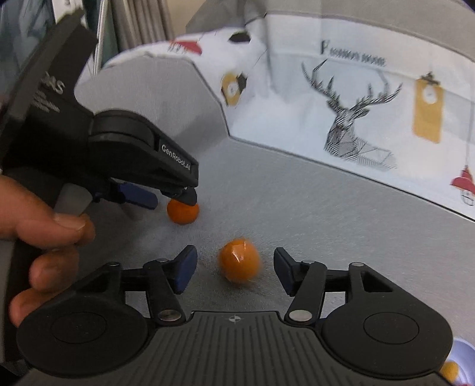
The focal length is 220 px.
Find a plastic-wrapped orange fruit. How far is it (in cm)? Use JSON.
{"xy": [240, 262], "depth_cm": 18.5}
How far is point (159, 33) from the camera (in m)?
0.652
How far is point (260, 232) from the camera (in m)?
0.240
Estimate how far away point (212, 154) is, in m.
0.333
